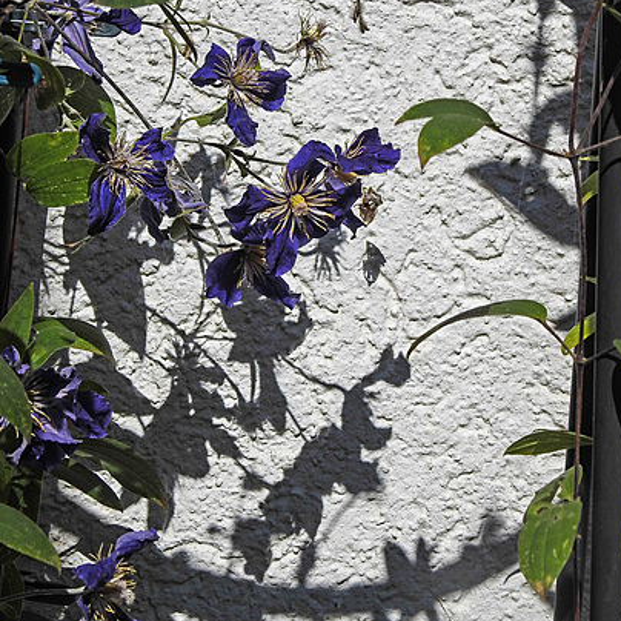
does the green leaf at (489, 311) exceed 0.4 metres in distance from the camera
Yes
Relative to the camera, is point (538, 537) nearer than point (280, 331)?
Yes
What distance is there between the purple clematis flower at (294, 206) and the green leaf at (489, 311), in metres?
0.143 metres
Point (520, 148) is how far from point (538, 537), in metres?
0.355 metres
